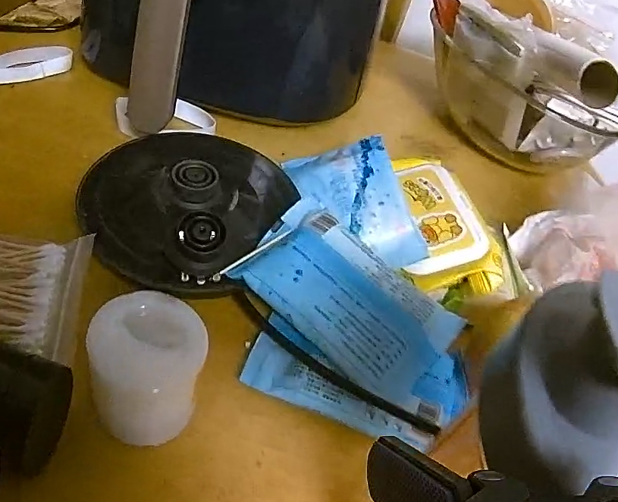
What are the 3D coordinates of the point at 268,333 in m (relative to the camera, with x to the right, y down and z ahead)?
(-0.021, 0.044, 0.302)

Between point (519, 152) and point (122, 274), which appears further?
point (519, 152)

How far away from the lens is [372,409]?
28.5cm

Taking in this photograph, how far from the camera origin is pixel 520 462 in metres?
0.122

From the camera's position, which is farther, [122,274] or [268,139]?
[268,139]

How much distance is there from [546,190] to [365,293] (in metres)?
0.266

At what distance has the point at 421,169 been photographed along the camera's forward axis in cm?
39.9

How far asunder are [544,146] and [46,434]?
1.398ft

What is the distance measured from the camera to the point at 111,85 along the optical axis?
44.5cm

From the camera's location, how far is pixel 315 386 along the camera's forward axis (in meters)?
0.289

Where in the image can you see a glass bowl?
[525, 99]

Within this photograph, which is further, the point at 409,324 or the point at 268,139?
the point at 268,139

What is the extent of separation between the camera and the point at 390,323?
31.1 cm

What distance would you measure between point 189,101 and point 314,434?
10.83 inches

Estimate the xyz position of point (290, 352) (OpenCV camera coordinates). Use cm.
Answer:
(-0.9, 5.3, 29.7)

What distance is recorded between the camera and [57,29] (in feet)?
1.603

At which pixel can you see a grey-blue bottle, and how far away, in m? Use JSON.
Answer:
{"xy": [607, 403], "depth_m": 0.112}

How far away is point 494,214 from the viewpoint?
0.439m

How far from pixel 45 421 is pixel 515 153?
41.7 centimetres

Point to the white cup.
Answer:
[145, 372]
